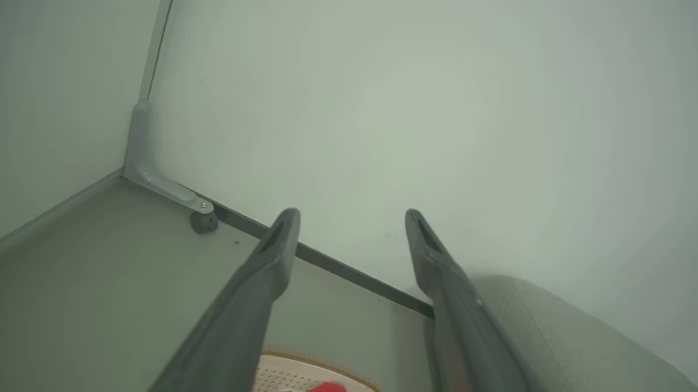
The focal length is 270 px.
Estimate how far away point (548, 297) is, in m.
0.682
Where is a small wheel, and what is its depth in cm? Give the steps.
Position in the image: (204, 222)
Endpoints: (191, 223), (217, 223)
Apparent size = 217 - 191 = 26 px
True size ≈ 6.3 cm
Distance = focal length * true size / apparent size = 270 * 6.3 / 26 = 65.4 cm
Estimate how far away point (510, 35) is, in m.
0.455
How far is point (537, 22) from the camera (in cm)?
43.6
